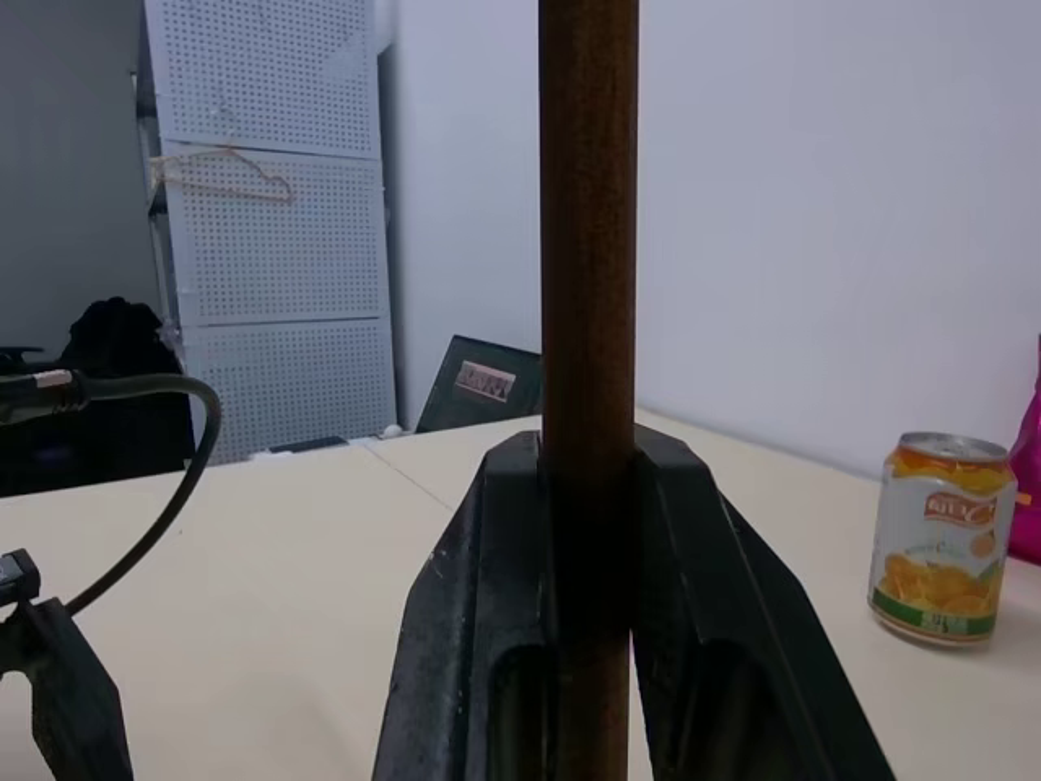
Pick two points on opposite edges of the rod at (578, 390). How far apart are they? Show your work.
True span: about 1.1 cm
Edge pixels: (545, 390), (633, 390)
Span in the image = 633 - 545 = 88 px
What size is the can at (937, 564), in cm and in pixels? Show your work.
True span: about 11.5 cm
Edge pixels: (926, 639), (957, 436)
Span in the image = sqrt((957 - 926)^2 + (639 - 436)^2) = 205 px
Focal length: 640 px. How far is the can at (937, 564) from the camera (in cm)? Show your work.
Depth = focal length * true span / span in the image = 640 * 11.5 / 205 = 35.9 cm
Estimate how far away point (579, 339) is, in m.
0.076
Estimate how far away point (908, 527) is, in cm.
35.2
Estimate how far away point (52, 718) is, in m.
0.170
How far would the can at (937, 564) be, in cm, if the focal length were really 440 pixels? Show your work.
Depth = focal length * true span / span in the image = 440 * 11.5 / 205 = 24.7 cm
